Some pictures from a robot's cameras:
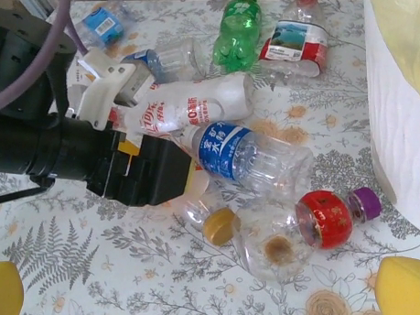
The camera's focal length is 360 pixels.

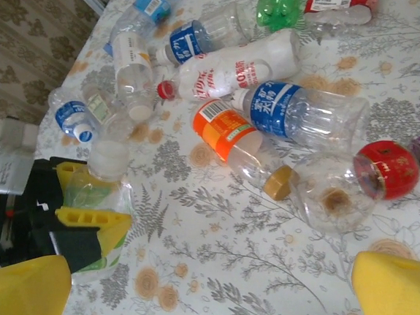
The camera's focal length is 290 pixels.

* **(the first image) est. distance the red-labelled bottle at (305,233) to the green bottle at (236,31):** 30.0 centimetres
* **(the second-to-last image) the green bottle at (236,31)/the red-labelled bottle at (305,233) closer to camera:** the red-labelled bottle
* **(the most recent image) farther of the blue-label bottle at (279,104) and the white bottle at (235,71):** the white bottle
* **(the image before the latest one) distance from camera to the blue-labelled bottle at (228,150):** 39.8 centimetres
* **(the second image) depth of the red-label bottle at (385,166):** 25.1 centimetres
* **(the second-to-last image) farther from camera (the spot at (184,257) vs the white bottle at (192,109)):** the white bottle at (192,109)
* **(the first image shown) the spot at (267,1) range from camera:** 60.6 centimetres
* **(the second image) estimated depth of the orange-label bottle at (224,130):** 34.4 centimetres
